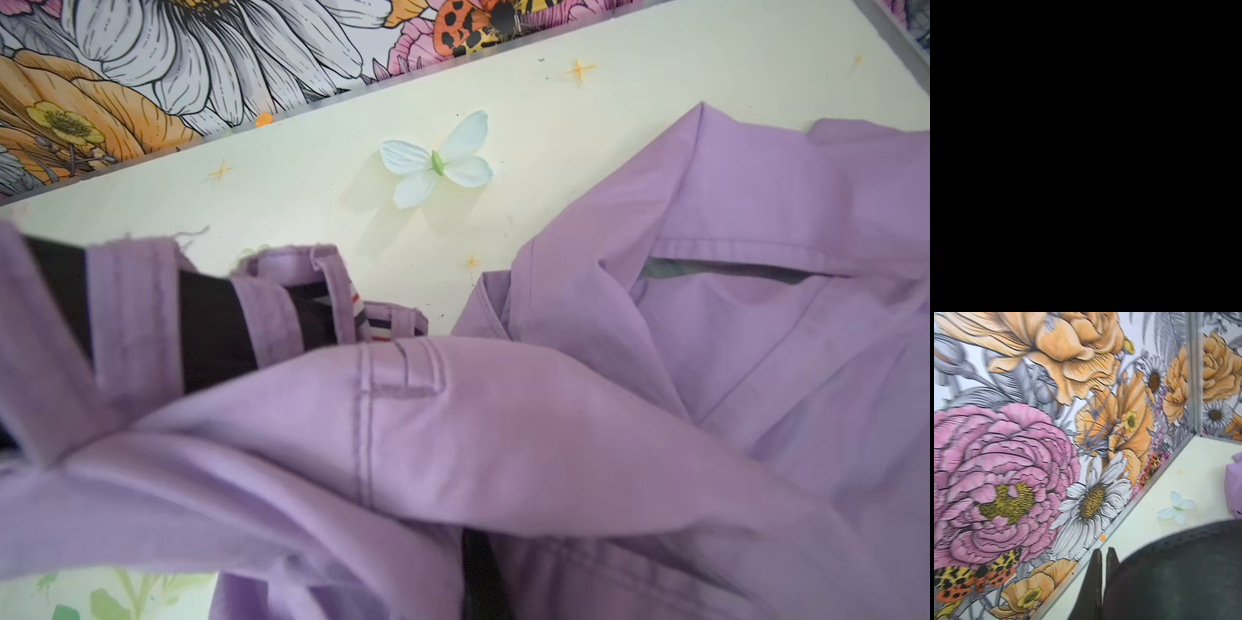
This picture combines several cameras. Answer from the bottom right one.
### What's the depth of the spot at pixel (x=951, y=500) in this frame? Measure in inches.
Approximately 12.8 in

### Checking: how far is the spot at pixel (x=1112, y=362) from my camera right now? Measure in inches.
Approximately 16.6 in

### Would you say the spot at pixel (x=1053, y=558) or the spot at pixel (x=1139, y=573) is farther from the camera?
The spot at pixel (x=1053, y=558)

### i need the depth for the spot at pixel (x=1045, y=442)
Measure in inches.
Approximately 15.2 in

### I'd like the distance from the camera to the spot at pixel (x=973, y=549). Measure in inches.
Approximately 14.5 in

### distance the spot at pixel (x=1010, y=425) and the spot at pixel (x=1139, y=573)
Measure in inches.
Approximately 13.0 in

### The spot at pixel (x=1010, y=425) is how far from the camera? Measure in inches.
Approximately 13.4 in

